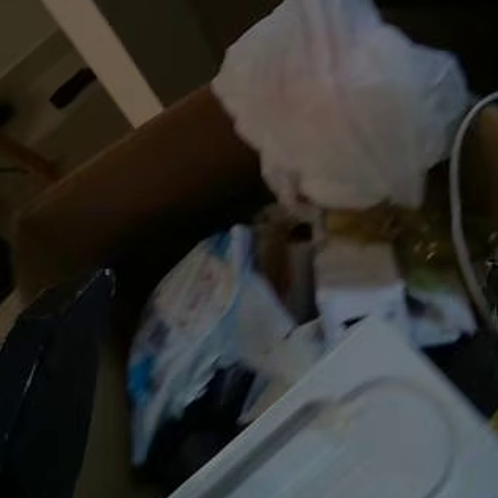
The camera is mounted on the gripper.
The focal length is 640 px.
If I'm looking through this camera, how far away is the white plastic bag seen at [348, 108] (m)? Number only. 0.312
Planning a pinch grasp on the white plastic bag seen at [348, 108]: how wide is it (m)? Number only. 0.117
